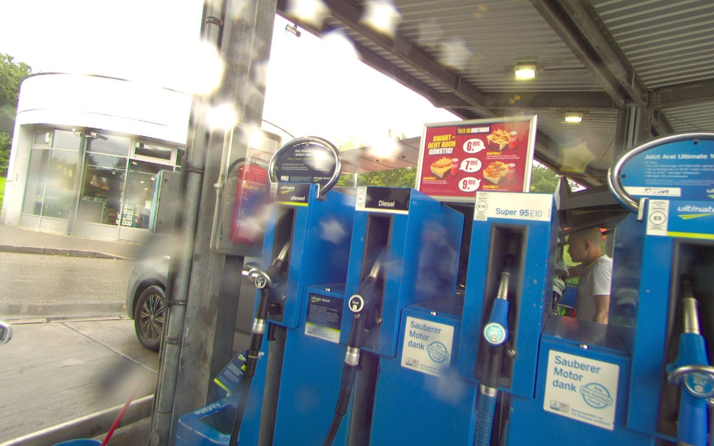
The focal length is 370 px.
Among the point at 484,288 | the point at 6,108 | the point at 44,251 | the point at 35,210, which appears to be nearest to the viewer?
the point at 484,288

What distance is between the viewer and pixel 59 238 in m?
11.2

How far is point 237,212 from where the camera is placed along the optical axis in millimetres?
1869

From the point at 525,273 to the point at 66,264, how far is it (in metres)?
9.66

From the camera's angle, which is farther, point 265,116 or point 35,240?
point 35,240

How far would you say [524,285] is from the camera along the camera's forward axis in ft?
7.21

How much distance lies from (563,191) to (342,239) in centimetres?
8025

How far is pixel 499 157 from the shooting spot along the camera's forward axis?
1386mm

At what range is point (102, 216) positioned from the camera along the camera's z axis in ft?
44.2

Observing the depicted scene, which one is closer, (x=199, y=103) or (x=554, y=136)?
(x=554, y=136)

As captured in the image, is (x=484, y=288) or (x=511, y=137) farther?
(x=484, y=288)

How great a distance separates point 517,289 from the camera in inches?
87.3

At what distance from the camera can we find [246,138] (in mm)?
1924

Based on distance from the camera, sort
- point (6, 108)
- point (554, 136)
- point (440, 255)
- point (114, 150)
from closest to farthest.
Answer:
1. point (554, 136)
2. point (440, 255)
3. point (114, 150)
4. point (6, 108)

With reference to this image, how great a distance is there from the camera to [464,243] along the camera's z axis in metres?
1.66

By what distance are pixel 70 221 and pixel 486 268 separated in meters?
15.0

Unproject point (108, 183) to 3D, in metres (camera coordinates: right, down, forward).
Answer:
(-12.20, -2.31, 17.88)

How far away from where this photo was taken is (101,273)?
771cm

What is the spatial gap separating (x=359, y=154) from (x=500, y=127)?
13.1m

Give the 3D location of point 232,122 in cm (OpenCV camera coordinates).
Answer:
(-69, -58, 202)

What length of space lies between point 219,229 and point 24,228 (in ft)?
53.4

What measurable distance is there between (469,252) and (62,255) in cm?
1095

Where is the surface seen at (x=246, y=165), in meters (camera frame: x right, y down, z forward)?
(-0.57, -0.33, 1.88)
